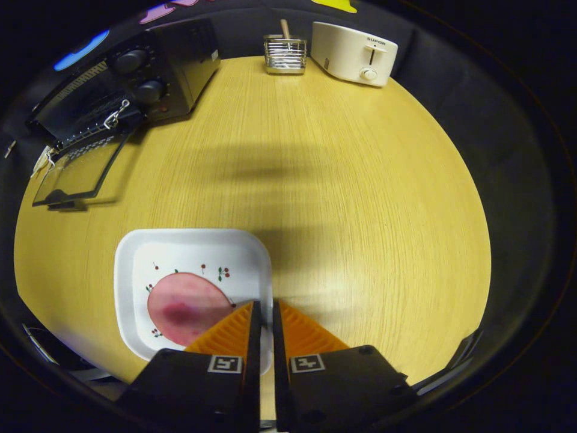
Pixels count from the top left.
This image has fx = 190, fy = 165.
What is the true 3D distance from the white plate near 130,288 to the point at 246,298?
0.118 meters.

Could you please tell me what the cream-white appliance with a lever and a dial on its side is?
A toaster.

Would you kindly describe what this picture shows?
A wide-angle view from above a gripper shows a wooden table with a white tray holding a flat pink item, a black toaster oven with its door open, a metal rack or basket, and a small white appliance.

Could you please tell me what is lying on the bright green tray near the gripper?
The tray is actually white, and a flat, oval pink item is lying on it.

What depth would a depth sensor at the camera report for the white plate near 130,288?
0.126 meters.

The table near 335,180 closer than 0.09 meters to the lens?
No.

